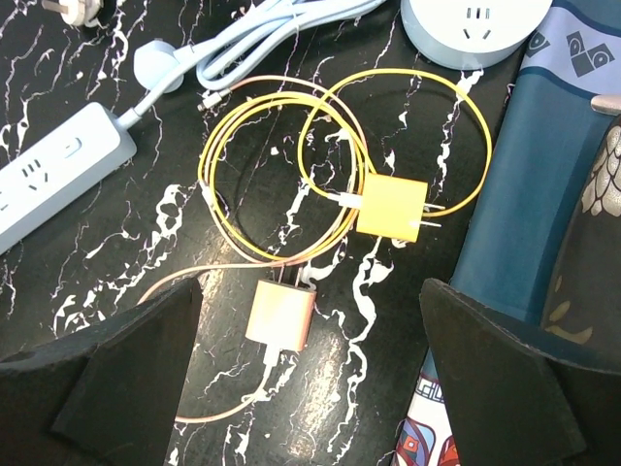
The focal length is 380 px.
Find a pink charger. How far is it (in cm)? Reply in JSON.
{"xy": [279, 316], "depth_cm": 26.4}
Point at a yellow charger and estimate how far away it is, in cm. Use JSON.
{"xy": [391, 206], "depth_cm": 25.8}
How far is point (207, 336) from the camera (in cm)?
29.6
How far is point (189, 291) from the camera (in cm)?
13.5
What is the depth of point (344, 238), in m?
0.289
